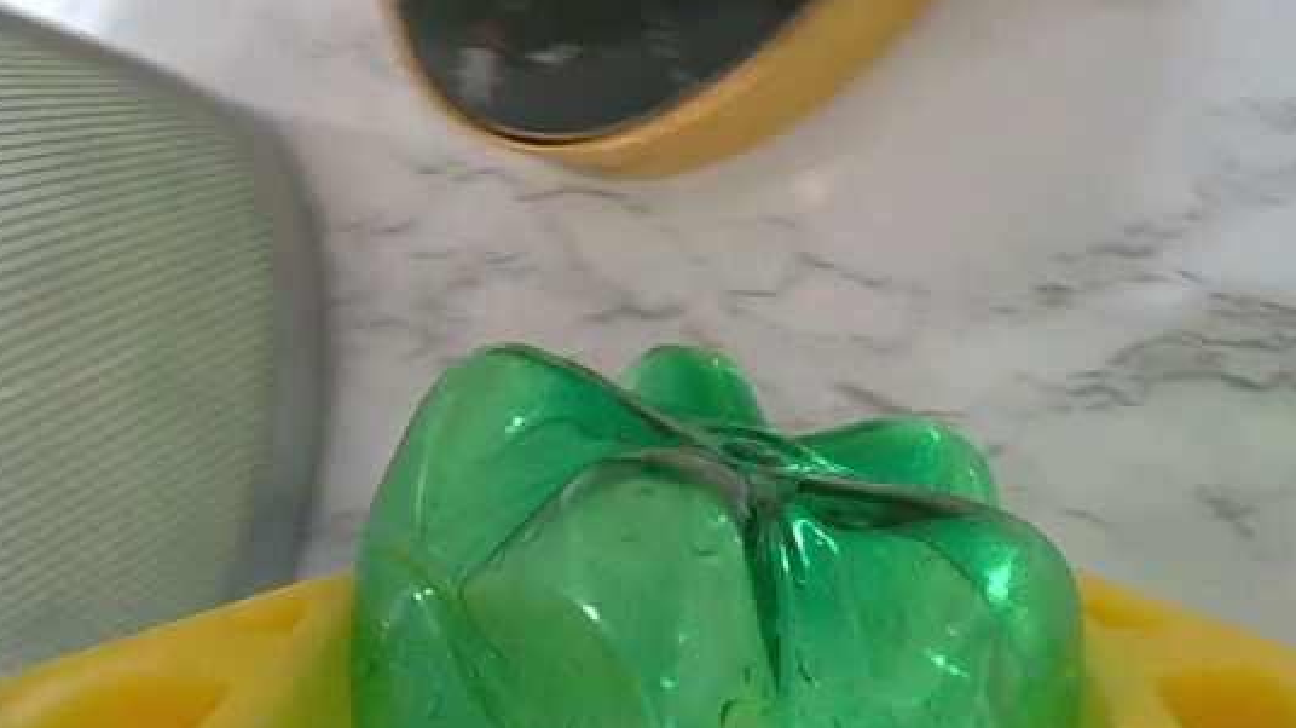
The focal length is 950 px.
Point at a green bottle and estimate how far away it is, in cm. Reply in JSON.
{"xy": [649, 613], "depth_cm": 6.8}
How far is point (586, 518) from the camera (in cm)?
7.1
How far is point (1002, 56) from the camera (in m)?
0.15
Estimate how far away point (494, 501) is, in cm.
7.7
